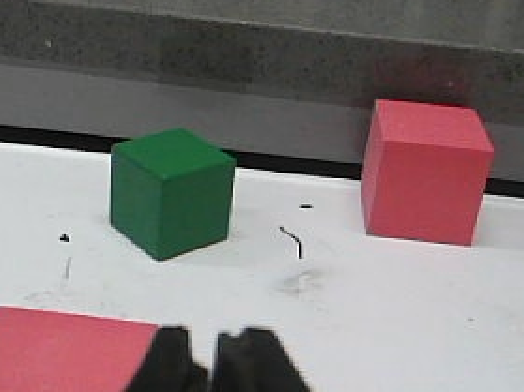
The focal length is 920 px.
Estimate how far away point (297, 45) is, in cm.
54.9
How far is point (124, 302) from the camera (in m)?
0.440
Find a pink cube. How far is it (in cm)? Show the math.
Pixel: (431, 152)
Opposite edges: (420, 240), (434, 105)
Apparent size = sqrt((434 - 420)^2 + (240 - 105)^2) = 136 px
Physical size: about 7.9 cm
Distance from the camera = focal length * physical size / apparent size = 920 * 7.9 / 136 = 53.4 cm
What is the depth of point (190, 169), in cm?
46.5
